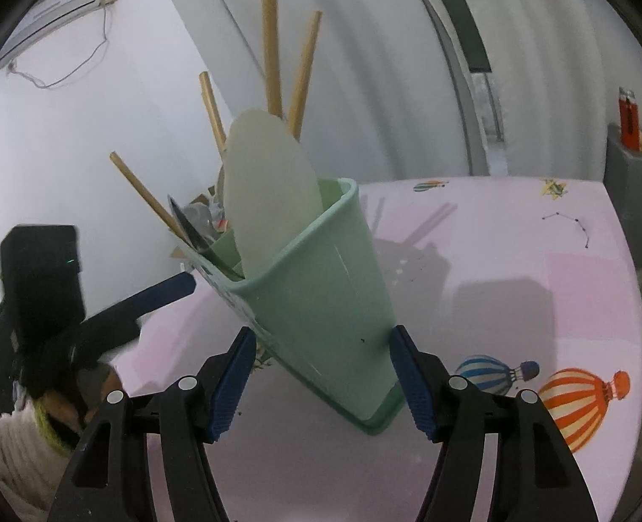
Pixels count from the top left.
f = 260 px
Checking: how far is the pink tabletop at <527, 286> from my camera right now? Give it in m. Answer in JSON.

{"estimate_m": 0.189}

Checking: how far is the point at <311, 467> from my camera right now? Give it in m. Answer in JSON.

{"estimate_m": 0.150}

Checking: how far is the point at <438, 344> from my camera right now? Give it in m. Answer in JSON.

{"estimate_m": 0.196}

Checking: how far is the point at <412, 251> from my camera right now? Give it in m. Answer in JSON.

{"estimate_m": 0.297}

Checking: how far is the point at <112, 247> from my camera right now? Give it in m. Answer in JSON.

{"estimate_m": 1.026}

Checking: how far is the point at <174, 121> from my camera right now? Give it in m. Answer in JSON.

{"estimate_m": 1.133}

